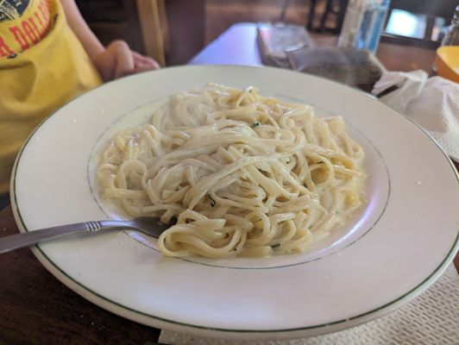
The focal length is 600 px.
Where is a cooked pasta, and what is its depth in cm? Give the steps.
Location: (234, 174)
Opposite edges: (99, 166), (363, 179)
Size in the image = sqrt((363 - 99)^2 + (179 - 166)^2) = 264 px
Physical size ≈ 17.5 cm
Depth = focal length * physical size / size in the image = 600 * 17.5 / 264 = 39.8 cm
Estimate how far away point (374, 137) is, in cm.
42.6
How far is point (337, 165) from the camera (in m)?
0.42
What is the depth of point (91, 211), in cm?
35.2
